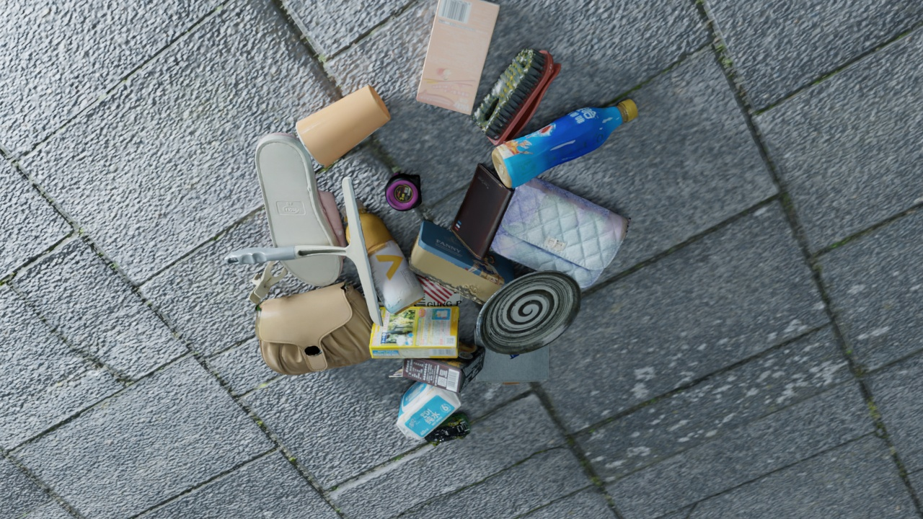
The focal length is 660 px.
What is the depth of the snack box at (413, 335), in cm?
107.1
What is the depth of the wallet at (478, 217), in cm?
101.7
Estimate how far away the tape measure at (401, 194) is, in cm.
103.1
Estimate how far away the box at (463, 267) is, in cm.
105.3
